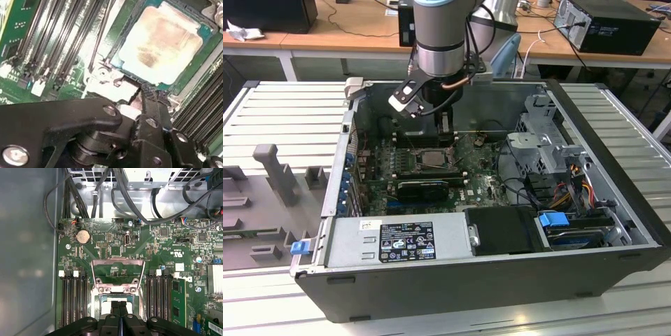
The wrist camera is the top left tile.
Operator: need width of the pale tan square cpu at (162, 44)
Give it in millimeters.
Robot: Something like 43 mm.
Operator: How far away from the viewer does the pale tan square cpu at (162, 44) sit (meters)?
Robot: Roughly 0.175 m.
